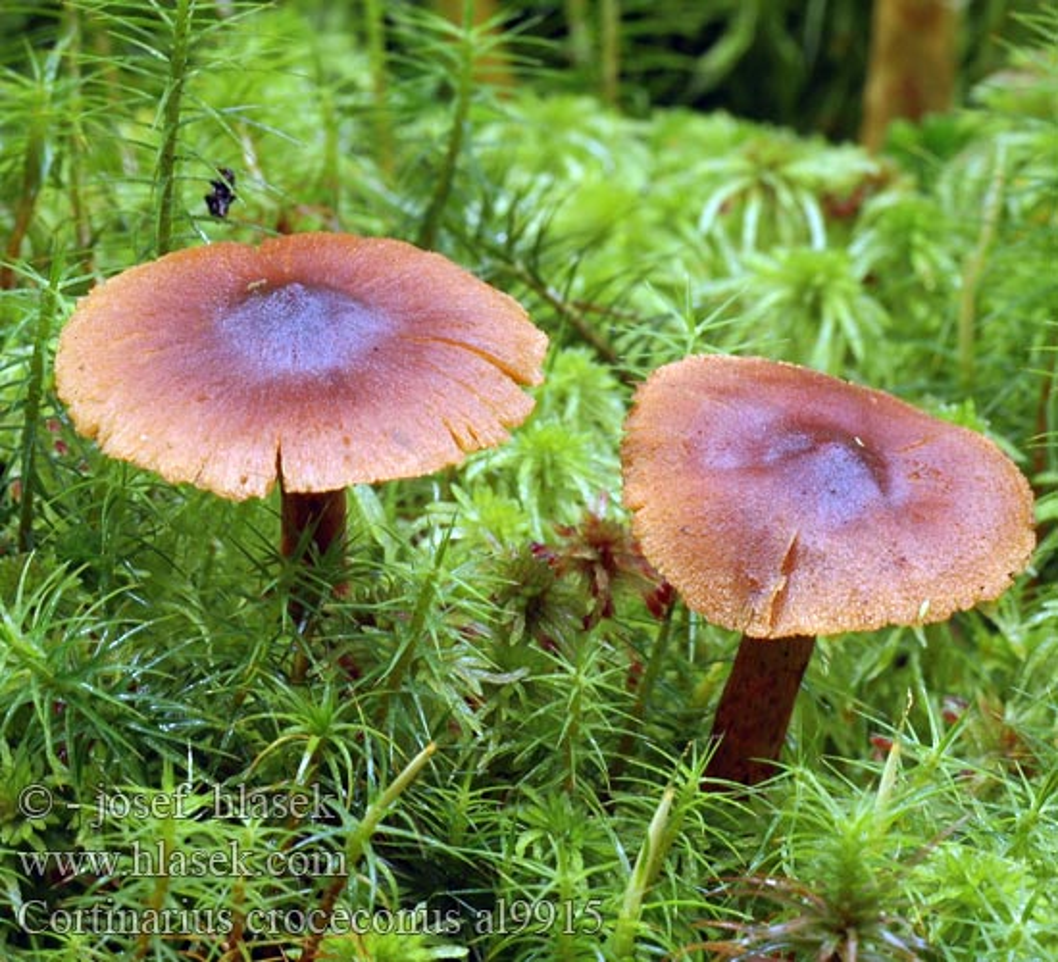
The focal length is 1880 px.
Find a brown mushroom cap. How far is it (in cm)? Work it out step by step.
Position in the image: (299, 364)
Endpoints: (56, 368), (541, 360)
Span in the image = sqrt((541 - 56)^2 + (368 - 360)^2) = 485 px
Real span ≈ 3.9 cm
Depth = focal length * real span / span in the image = 1880 * 3.9 / 485 = 15.1 cm
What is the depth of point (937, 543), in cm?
15.1
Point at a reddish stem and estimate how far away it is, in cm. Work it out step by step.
Position in the image: (310, 549)
Endpoints: (297, 682), (318, 491)
Span in the image = sqrt((318 - 297)^2 + (682 - 491)^2) = 192 px
Real span ≈ 1.7 cm
Depth = focal length * real span / span in the image = 1880 * 1.7 / 192 = 16.6 cm
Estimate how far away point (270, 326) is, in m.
0.152
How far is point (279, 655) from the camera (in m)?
0.162
